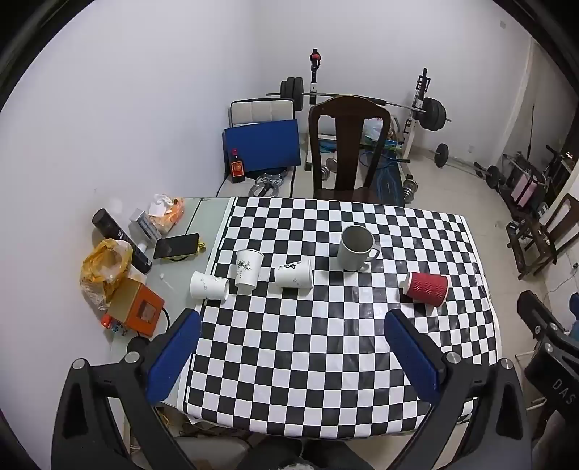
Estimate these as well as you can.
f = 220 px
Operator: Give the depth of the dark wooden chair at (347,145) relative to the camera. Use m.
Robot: 1.045 m
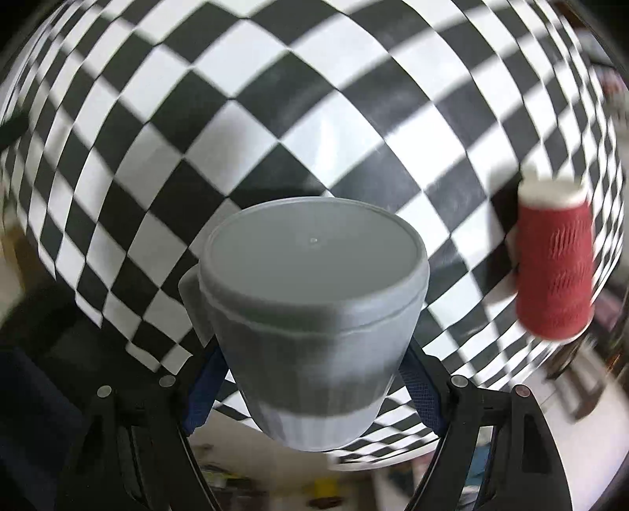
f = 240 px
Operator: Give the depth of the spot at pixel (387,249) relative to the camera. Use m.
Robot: 0.078 m
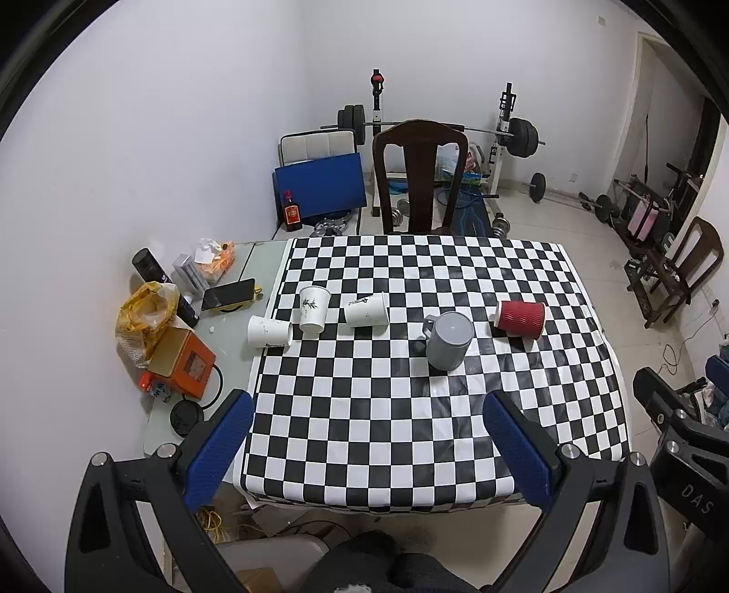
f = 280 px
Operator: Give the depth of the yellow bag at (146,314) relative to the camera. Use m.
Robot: 0.455 m
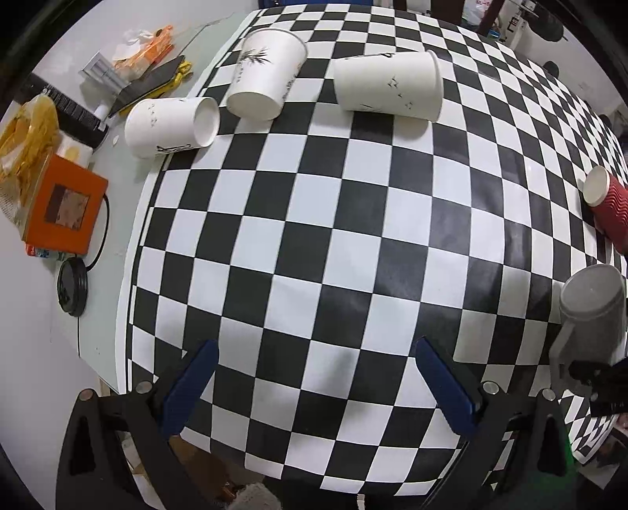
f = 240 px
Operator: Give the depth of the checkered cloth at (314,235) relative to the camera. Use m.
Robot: 0.191 m
